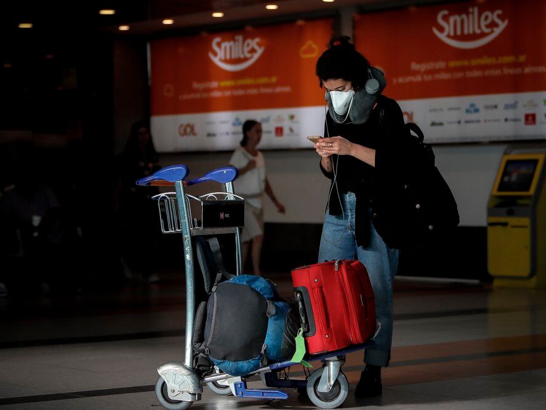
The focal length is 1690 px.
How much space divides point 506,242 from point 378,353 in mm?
10053

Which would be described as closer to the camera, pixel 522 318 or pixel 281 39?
pixel 522 318

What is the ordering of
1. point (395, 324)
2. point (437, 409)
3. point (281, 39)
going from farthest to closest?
point (281, 39)
point (395, 324)
point (437, 409)

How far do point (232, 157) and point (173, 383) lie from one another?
1109cm

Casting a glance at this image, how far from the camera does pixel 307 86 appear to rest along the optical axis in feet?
70.3

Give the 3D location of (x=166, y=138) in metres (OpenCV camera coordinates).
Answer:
(-1.52, -0.94, 24.03)

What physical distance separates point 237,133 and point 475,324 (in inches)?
406

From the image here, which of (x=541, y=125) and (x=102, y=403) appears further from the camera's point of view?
(x=541, y=125)

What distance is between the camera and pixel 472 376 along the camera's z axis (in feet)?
29.0

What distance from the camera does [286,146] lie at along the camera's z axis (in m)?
21.8

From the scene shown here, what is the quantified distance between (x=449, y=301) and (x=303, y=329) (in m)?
8.34

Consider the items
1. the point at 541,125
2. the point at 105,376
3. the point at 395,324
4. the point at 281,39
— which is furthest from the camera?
the point at 281,39

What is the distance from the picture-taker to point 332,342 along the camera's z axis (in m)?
7.23

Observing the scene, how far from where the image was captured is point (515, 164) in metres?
17.9

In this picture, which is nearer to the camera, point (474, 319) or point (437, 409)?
point (437, 409)

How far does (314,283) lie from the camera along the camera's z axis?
732 cm

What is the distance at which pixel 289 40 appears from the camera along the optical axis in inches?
856

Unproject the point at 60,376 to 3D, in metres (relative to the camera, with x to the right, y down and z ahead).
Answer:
(-1.13, 0.91, 8.95)

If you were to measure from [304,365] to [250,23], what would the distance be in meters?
15.3

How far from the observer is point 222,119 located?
22.9 metres

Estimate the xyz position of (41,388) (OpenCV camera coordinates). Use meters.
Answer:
(-1.14, 0.90, 8.30)

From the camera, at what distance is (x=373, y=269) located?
7942mm

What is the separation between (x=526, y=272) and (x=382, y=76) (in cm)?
993
